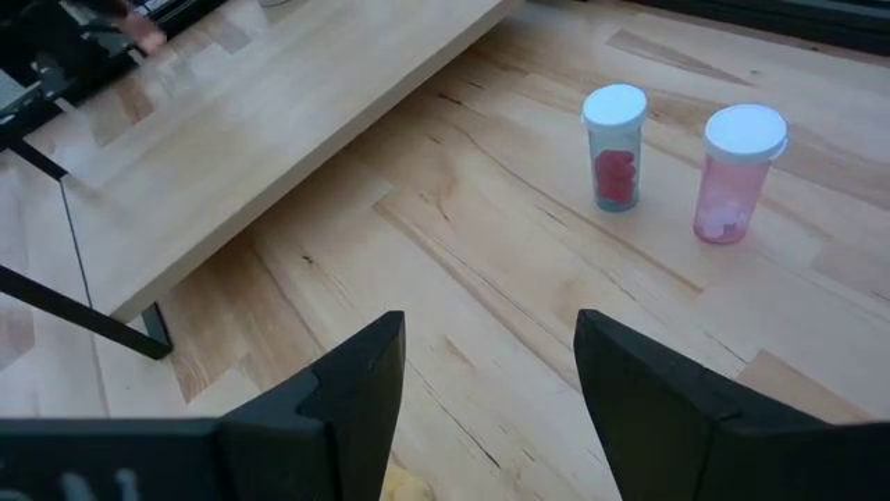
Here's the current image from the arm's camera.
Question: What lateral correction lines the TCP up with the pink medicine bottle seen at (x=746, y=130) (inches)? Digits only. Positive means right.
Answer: 4.0

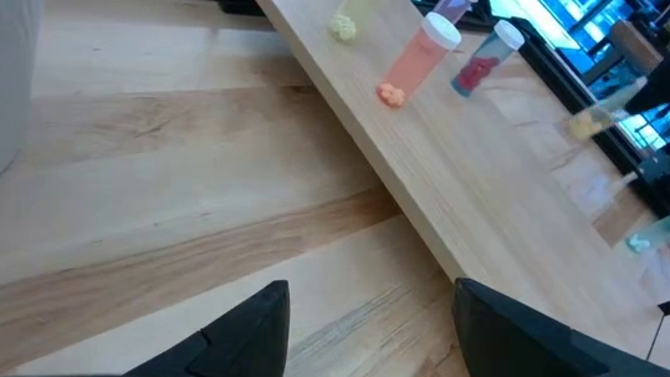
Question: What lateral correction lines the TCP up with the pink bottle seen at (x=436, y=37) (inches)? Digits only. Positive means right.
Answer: 2.1

